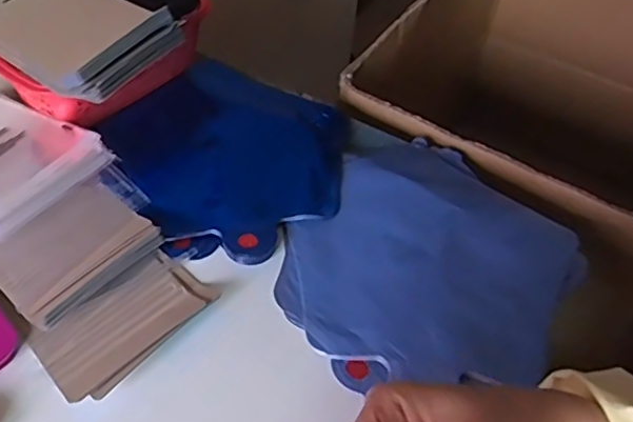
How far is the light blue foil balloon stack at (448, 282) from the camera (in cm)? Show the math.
Endpoints: (280, 268), (584, 268)
Actual size ≈ 24.6 cm
Apparent size = 584 − 280 = 304 px
Focal length ≈ 620 px
Distance from the camera = focal length × actual size ÷ apparent size = 620 × 24.6 ÷ 304 = 50.2 cm
